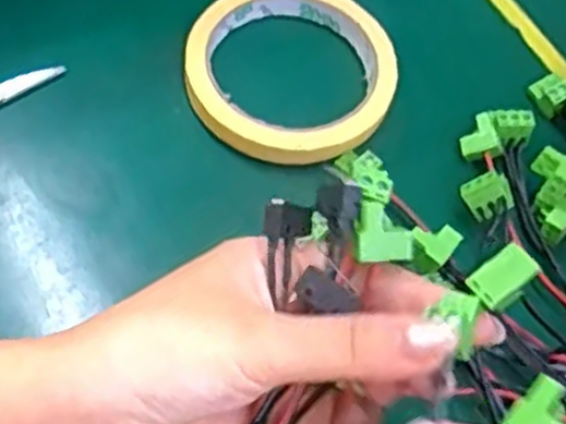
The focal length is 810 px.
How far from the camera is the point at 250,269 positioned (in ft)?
0.82

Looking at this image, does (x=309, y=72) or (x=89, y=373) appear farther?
(x=309, y=72)

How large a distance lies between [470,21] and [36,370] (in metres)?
0.31

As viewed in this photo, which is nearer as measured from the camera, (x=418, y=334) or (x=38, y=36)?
(x=418, y=334)

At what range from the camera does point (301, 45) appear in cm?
40.4

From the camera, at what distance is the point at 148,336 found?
0.716ft

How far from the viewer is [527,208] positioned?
0.37 m

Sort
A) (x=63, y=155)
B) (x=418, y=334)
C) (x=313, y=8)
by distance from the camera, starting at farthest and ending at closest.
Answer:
(x=313, y=8) > (x=63, y=155) > (x=418, y=334)

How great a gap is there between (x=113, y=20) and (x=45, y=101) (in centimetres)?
5.8

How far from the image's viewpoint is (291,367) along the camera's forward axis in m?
0.22

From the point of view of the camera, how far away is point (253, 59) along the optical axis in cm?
39.8

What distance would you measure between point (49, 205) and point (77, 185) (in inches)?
0.62

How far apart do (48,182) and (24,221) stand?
2.1cm

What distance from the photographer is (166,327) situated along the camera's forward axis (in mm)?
219

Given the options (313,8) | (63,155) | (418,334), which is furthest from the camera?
(313,8)

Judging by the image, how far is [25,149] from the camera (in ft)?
1.14

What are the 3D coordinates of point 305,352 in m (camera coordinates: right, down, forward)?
(0.006, 0.038, 0.220)

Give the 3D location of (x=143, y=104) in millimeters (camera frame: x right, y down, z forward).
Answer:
(-64, -50, 371)

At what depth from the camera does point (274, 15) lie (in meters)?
0.40

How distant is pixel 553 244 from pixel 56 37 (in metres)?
0.24

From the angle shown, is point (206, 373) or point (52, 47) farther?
point (52, 47)

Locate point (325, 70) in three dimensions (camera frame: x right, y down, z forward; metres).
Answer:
(0.020, -0.069, 0.405)

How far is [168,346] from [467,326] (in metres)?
0.08
